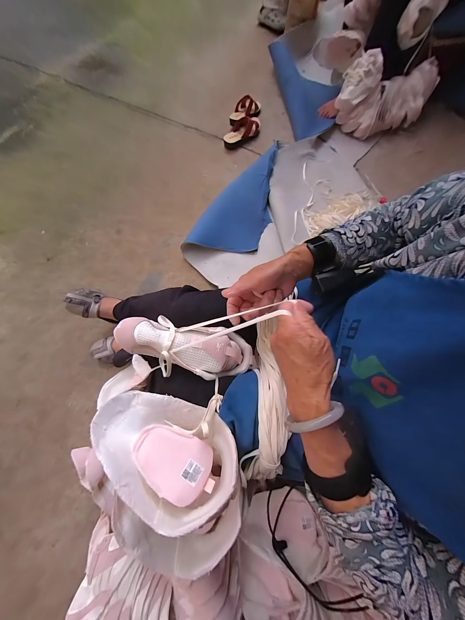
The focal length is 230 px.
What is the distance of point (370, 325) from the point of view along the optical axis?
29.2cm

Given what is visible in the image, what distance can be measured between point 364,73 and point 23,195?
5.301ft

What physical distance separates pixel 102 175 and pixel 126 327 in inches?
39.60

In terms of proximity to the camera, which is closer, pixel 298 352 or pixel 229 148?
pixel 298 352

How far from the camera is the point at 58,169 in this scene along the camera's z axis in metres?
1.104

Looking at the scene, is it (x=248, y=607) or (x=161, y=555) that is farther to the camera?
(x=248, y=607)

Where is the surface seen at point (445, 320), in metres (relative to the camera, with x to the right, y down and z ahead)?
(0.194, 0.009, 0.212)

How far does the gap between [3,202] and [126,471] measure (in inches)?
52.97

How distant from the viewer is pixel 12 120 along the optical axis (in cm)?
127.3

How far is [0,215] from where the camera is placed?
3.319 feet

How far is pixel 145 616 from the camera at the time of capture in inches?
18.43

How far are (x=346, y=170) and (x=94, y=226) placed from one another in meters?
1.169

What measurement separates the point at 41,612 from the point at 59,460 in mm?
322

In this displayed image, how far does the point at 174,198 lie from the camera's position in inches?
40.35

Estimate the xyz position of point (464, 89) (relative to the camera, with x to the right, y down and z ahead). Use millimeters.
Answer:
(1113, -1057, 1115)

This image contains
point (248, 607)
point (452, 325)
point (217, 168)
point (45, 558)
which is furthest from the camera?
point (217, 168)

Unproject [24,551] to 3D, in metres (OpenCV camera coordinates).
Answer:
(-0.544, 0.629, 0.605)

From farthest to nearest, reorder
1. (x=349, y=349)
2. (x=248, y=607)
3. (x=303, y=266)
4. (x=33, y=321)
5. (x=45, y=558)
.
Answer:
(x=33, y=321)
(x=45, y=558)
(x=248, y=607)
(x=303, y=266)
(x=349, y=349)

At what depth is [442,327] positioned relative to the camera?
0.212m

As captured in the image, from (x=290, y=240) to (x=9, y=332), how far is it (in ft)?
3.526

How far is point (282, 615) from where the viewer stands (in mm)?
524

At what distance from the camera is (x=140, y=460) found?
1.121 feet

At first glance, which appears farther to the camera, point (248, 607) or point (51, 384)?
point (51, 384)
